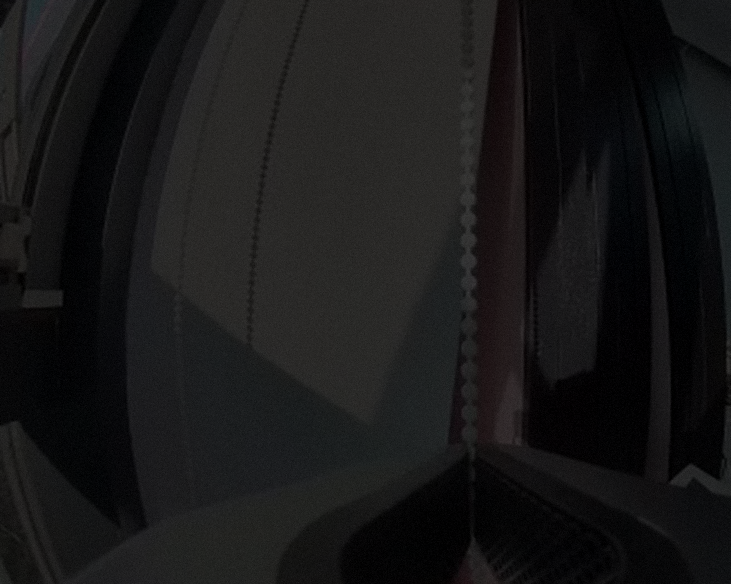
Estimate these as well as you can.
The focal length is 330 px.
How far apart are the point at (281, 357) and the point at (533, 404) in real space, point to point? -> It comes to 0.219m.
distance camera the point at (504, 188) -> Looks like 0.281m.
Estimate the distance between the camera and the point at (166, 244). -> The depth is 0.246m.
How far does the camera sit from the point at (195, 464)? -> The point at (195, 464) sits about 0.247m away.
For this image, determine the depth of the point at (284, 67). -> Roughly 0.240m from the viewpoint.
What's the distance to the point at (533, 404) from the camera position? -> Its depth is about 0.271m.
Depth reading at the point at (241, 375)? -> Its depth is about 0.243m.
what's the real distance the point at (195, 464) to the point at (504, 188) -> About 0.349m, straight-line.
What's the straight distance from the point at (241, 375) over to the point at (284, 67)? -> 0.231m or so.
